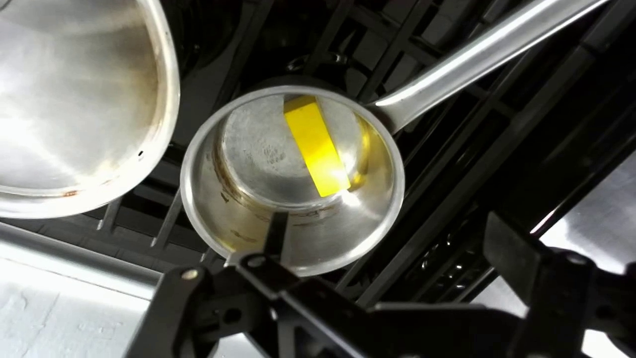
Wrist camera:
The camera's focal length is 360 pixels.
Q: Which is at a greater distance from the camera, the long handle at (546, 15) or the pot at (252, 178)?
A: the pot
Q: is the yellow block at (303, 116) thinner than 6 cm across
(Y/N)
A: Y
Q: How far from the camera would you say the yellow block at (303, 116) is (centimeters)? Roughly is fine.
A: about 28 cm
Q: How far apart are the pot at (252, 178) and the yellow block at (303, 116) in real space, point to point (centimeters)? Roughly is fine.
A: about 8 cm
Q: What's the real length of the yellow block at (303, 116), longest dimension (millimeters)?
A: about 86 mm
